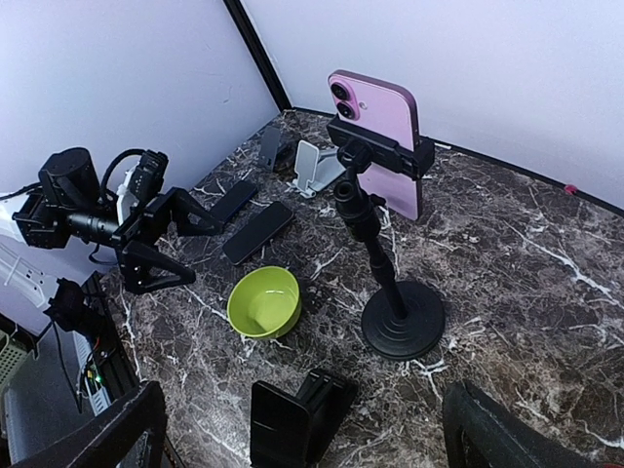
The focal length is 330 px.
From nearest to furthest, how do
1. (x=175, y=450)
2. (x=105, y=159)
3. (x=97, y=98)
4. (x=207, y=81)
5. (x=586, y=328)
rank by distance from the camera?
1. (x=586, y=328)
2. (x=175, y=450)
3. (x=97, y=98)
4. (x=105, y=159)
5. (x=207, y=81)

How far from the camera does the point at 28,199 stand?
35.1cm

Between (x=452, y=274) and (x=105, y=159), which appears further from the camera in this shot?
(x=105, y=159)

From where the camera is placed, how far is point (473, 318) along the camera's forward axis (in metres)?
0.384

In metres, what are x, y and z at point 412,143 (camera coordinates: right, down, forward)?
(0.075, -0.062, 0.216)

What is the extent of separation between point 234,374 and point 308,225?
11.21 inches

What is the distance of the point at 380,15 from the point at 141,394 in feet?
2.093

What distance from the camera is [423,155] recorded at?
0.719ft

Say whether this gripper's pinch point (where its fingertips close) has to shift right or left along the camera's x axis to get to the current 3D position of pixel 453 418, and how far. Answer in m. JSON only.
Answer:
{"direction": "right", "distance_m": 0.045}

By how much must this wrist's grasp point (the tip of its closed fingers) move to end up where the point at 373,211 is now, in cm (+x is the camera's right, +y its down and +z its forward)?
(5.7, -7.1, 17.2)

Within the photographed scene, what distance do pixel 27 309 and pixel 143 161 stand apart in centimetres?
72.5

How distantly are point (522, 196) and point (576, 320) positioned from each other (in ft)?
0.731

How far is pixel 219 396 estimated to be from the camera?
443 mm

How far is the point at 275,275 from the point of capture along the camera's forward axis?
0.496 metres

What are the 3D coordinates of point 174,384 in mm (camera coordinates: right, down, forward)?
(-210, 244, 480)

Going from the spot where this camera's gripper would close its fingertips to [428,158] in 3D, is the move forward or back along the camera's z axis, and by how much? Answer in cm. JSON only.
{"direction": "forward", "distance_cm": 13.0}

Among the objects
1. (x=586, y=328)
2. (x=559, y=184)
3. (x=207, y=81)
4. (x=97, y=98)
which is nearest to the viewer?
(x=586, y=328)

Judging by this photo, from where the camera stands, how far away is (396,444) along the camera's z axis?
32.4 cm

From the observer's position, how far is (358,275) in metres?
0.493

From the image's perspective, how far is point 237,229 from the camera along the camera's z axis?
662 millimetres

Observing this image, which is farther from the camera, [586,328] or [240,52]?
[240,52]

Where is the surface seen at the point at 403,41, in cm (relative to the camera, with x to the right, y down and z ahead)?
(18.0, -34.8, 51.6)

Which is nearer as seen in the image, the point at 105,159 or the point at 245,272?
the point at 245,272

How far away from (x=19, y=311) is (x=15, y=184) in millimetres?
346

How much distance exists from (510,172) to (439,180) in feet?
0.435

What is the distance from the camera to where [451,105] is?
54.7 cm

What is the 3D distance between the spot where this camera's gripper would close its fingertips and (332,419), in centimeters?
31.9
